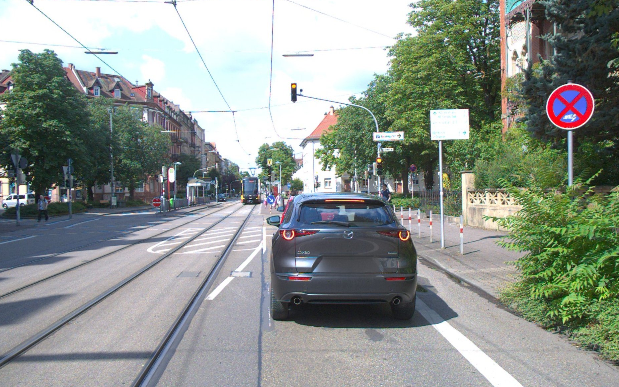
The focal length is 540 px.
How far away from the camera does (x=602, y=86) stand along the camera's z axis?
10.3 metres

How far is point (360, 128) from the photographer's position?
45772mm

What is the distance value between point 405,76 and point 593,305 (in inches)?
1113

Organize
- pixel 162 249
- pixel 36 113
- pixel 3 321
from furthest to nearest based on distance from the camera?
pixel 36 113, pixel 162 249, pixel 3 321

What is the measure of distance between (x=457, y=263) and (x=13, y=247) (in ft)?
48.5

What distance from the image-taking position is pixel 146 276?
10024 millimetres

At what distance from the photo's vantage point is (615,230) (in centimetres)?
605

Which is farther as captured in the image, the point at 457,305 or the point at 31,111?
the point at 31,111

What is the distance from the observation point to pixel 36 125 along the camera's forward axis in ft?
142

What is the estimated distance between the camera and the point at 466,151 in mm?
21303

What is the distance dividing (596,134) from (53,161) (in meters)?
47.5

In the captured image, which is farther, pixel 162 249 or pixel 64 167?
pixel 64 167

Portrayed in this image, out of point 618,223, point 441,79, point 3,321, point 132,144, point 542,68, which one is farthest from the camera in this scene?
point 132,144

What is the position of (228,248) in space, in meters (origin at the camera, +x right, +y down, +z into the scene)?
(-2.28, 1.49, 15.17)

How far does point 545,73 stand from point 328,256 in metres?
8.48

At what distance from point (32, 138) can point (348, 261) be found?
44971 millimetres

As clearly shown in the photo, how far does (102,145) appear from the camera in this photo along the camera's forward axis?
52.4 m

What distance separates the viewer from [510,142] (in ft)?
72.2

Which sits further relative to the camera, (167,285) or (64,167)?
(64,167)

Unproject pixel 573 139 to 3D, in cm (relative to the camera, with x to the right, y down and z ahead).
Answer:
(659, -128, 1331)

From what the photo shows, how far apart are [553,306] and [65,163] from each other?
4871cm

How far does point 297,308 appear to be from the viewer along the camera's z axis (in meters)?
5.88

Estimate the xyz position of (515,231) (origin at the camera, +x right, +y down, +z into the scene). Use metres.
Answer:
(2.76, 0.48, 7.14)
